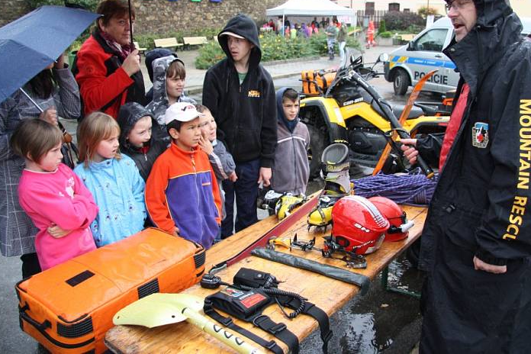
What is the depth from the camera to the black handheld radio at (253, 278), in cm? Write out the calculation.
Edges: (233, 276), (279, 281)
True size parallel to the image plane ~ 22.2 cm
Size in pixels = sqrt((279 - 233)**2 + (281 - 276)**2) = 46 px
Focal length ~ 460 px
Depth = focal length * true size / size in pixels = 460 * 22.2 / 46 = 222.0 cm
